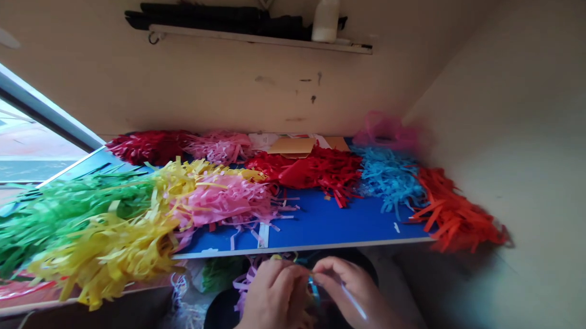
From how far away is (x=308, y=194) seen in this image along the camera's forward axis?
1.478 ft

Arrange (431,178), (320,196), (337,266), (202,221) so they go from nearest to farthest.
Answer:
1. (337,266)
2. (202,221)
3. (320,196)
4. (431,178)

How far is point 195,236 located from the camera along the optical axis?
0.347 meters

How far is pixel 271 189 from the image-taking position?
45.0 centimetres

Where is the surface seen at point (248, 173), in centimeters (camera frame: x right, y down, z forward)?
(-12.2, 3.5, 42.4)

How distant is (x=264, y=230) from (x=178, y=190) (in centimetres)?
25.1

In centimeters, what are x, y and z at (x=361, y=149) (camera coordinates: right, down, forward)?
(26.8, -7.9, 57.9)

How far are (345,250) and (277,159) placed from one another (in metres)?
0.401

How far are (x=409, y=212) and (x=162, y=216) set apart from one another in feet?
2.035

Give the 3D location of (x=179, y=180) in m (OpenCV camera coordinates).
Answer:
(-0.289, 0.055, 0.396)

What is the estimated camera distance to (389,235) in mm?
359

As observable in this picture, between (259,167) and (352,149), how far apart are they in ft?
1.280

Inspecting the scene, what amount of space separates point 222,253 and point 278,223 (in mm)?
137

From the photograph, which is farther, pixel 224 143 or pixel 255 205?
pixel 224 143

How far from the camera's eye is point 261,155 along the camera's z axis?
1.806ft

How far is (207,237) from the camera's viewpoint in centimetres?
34.3

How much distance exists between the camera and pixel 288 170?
0.458 meters

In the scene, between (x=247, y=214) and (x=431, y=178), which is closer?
(x=247, y=214)

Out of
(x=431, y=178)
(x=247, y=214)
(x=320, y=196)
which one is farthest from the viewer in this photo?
(x=431, y=178)

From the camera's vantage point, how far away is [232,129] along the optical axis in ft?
2.271

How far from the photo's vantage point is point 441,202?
0.396 metres

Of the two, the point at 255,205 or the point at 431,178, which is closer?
the point at 255,205

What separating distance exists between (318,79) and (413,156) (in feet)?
1.774
